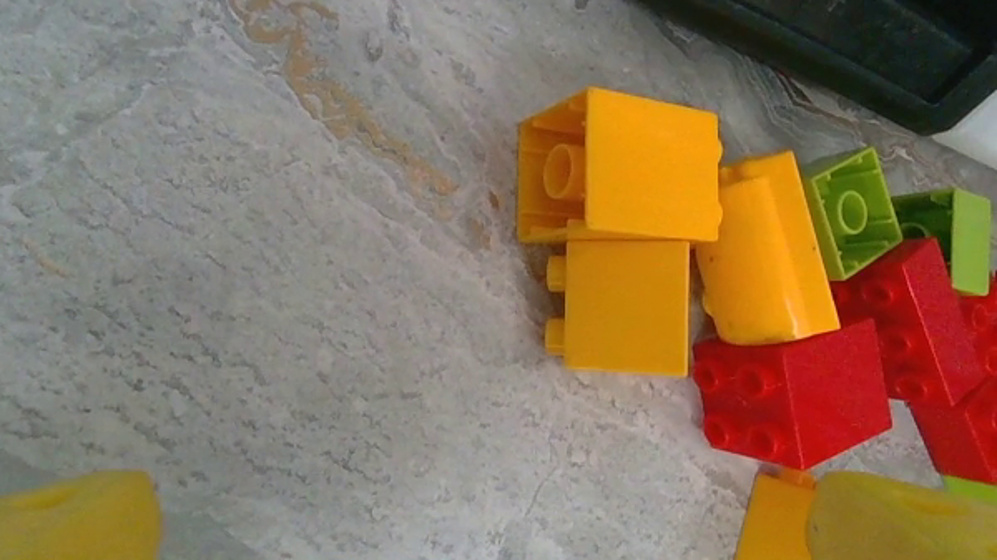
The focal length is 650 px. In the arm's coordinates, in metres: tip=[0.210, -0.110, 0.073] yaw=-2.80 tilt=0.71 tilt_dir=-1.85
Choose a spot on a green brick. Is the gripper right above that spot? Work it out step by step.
Green brick: at (854, 221)
Going straight down, the gripper lands at: (361, 444)
Gap right in the picture ≈ 0.145 m
Gap up in the picture ≈ 0.059 m
Picture right, in the arm's axes = (cos(yaw), sin(yaw)) = (cos(-2.80), sin(-2.80)) = (-0.942, -0.335)
Picture up, in the arm's axes = (-sin(yaw), cos(yaw)) = (0.335, -0.942)
Move = gap right * picture right + gap up * picture up = 0.145 * (-0.942, -0.335) + 0.059 * (0.335, -0.942) = (-0.117, -0.104) m
Target = tip + move = (0.210, -0.110) + (-0.117, -0.104) = (0.093, -0.214) m
Length of the move = sqrt((-0.117)^2 + (-0.104)^2) = 0.157 m
Lined up (within 0.02 m)? 0.157 >= 0.02, so no
